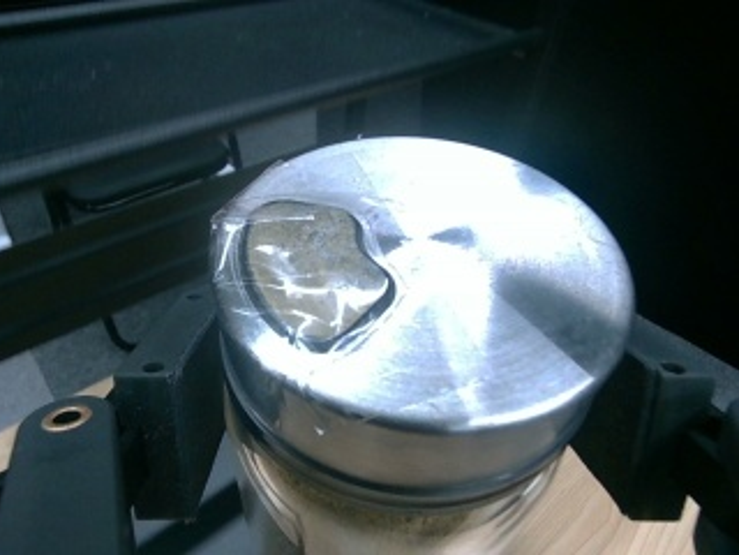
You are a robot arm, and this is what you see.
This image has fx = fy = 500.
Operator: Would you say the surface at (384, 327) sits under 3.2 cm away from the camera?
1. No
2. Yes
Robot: 1
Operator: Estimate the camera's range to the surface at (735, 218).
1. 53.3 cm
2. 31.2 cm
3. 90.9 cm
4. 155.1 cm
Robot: 3
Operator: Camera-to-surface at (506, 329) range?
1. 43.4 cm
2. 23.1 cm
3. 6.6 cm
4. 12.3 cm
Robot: 3
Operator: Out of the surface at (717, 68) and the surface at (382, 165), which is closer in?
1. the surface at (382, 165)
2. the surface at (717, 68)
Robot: 1
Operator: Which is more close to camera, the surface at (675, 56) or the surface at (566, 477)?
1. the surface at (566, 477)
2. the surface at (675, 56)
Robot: 1
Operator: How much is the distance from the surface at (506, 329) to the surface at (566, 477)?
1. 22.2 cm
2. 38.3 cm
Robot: 2
